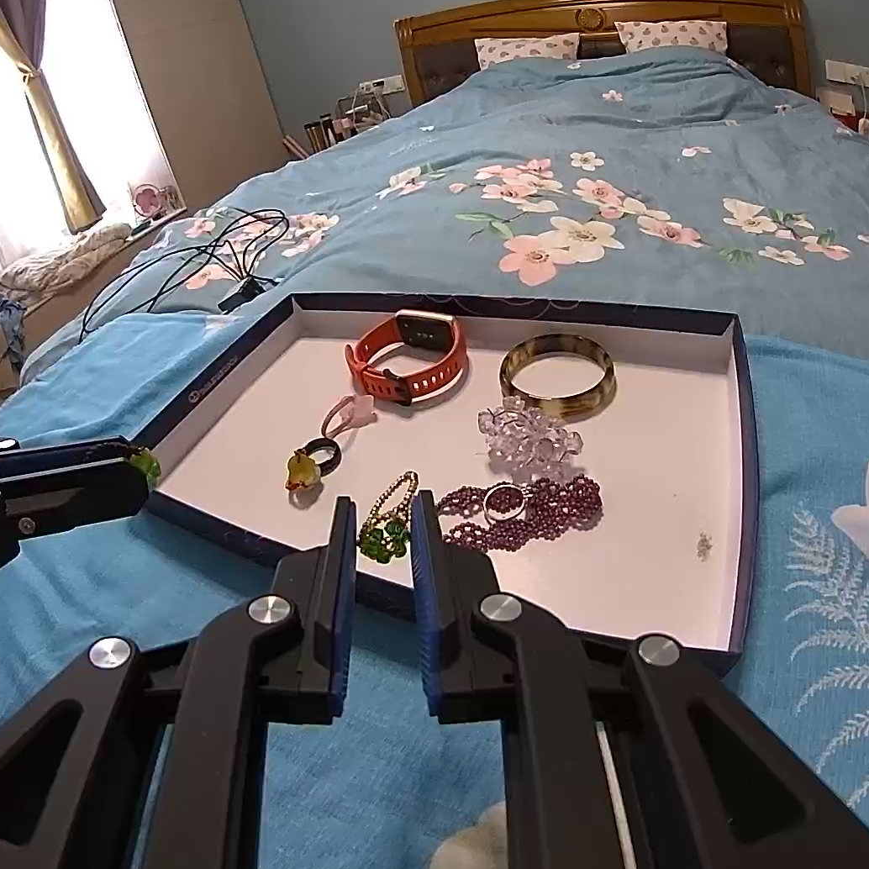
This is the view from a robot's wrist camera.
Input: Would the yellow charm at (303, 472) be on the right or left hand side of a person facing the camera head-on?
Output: Right
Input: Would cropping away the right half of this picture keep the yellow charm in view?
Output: Yes
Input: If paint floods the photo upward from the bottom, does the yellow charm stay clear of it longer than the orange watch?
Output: No
